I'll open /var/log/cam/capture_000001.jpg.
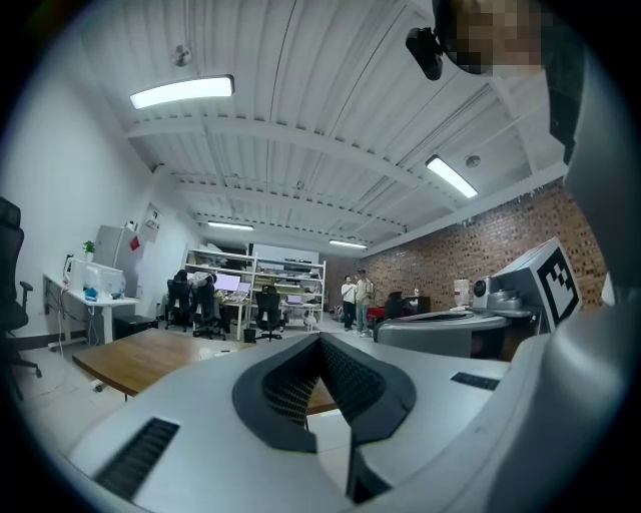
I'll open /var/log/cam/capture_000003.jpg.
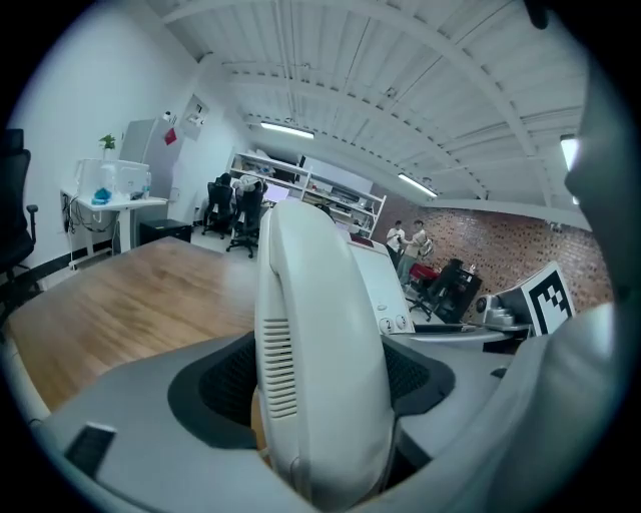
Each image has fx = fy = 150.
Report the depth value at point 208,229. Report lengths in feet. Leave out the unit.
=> 8.5
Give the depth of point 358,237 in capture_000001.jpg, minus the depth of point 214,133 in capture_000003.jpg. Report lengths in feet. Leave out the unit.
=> 9.2
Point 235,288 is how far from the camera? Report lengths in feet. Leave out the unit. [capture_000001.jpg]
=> 10.0
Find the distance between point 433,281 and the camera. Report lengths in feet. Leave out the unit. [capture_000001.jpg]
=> 8.9
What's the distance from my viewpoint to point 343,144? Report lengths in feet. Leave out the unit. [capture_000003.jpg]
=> 10.4
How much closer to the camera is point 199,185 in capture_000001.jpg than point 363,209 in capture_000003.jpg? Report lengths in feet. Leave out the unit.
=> 3.7
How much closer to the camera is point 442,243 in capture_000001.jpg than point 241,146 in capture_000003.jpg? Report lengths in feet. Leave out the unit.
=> 1.6
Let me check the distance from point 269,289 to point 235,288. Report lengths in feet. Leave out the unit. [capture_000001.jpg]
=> 3.5
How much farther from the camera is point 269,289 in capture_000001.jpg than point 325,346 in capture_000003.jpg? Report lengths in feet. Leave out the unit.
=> 8.3
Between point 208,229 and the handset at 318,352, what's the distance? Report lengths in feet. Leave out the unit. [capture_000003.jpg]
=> 11.1
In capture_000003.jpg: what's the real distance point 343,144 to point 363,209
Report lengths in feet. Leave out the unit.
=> 5.5
